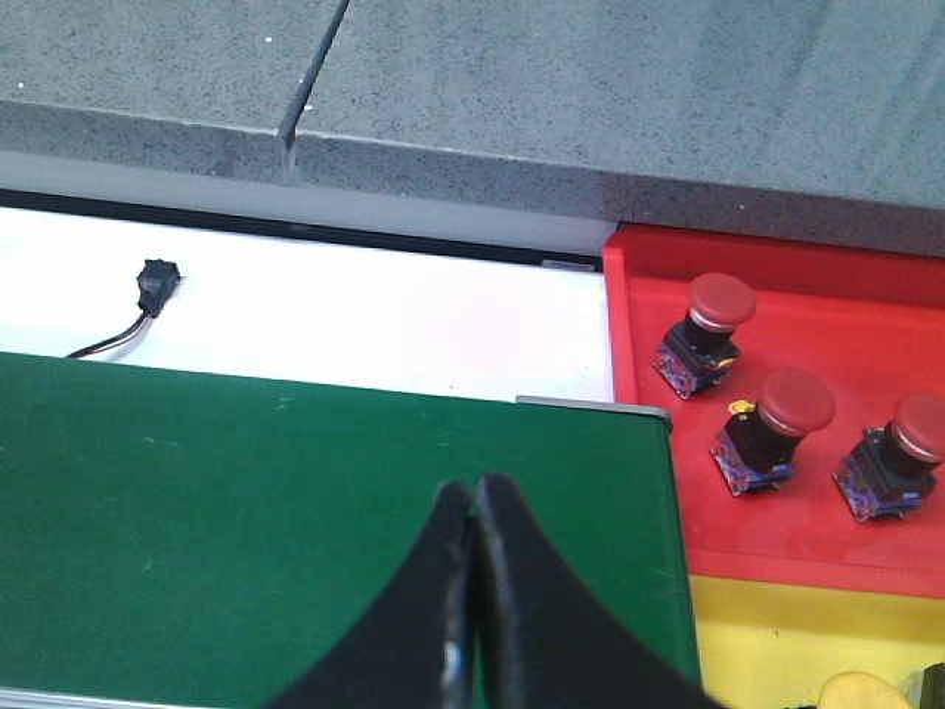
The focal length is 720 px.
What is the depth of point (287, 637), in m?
0.28
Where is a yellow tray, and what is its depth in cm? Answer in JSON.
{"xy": [772, 638], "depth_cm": 36.0}
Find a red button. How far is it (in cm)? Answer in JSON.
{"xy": [795, 398], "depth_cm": 36.4}
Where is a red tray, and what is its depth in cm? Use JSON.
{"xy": [854, 316], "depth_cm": 51.3}
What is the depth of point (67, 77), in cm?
47.3
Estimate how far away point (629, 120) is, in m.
0.49
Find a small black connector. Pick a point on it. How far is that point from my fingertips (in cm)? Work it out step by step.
Where the fingertips would meet: pixel (481, 535), depth ≈ 11.7 cm
Small black connector: pixel (158, 276), depth ≈ 47.7 cm
Forward = object depth - fingertip depth = 47.7 - 11.7 = 36.0 cm
Right of the fingertips ≈ -21.0 cm
Down from the fingertips ≈ -7.2 cm
Straight-line distance = √(forward² + right² + down²) = √(36.0² + (-21.0)² + (-7.2)²) = 42.3 cm
